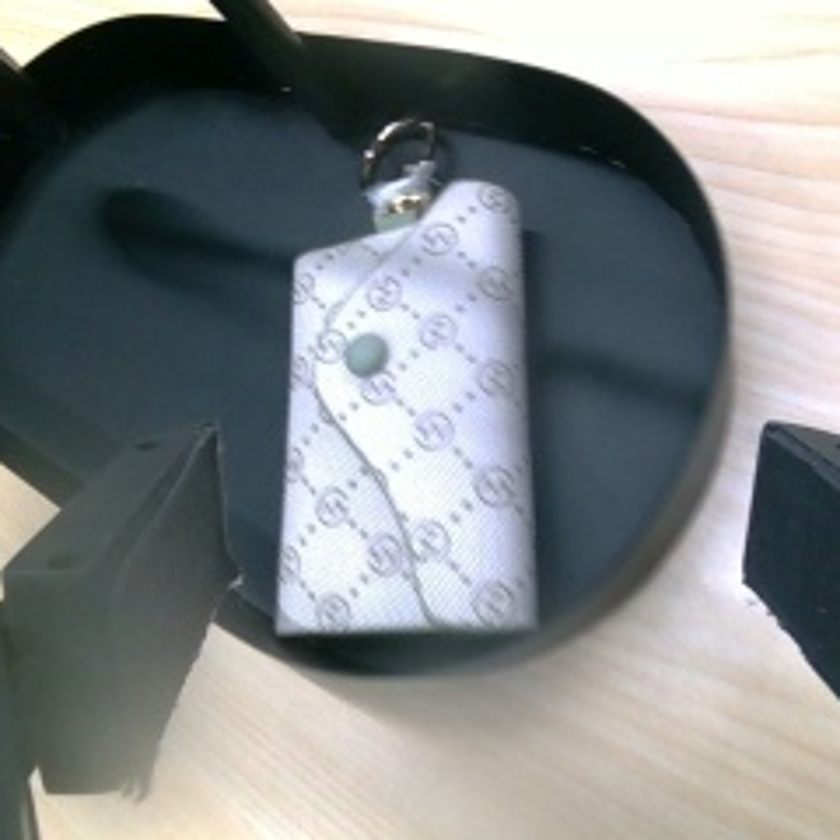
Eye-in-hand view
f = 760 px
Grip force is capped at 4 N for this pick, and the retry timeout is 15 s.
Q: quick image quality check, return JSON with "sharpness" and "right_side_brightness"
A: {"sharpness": "slightly blurry", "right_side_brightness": "bright"}
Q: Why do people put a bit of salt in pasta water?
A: It seasons the pasta as it cooks.
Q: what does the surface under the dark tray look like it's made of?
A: Light-coloured wood
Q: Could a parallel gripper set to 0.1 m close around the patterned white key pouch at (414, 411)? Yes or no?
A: Yes.
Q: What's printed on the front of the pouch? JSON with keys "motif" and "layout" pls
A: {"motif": "circled emblems", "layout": "diamond grid joined by dotted lines"}
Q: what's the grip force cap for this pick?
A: 4 N
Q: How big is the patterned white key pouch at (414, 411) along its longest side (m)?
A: Roughly 0.096 m.
